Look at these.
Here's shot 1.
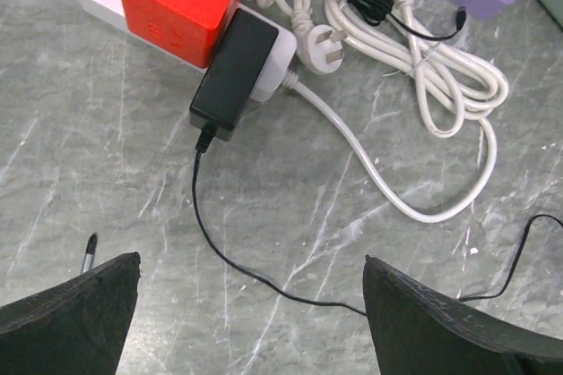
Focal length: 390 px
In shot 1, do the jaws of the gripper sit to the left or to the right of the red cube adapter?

right

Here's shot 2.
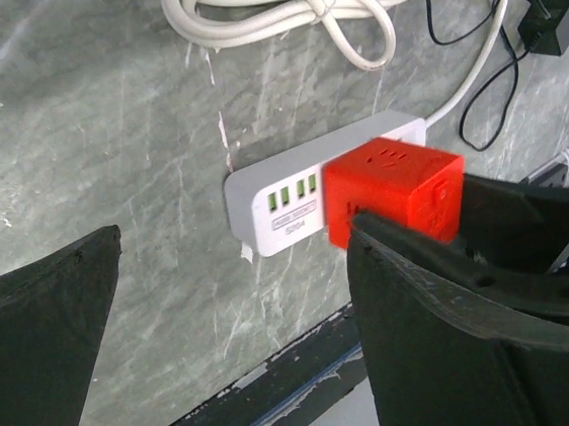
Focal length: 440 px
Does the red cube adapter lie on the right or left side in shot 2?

right

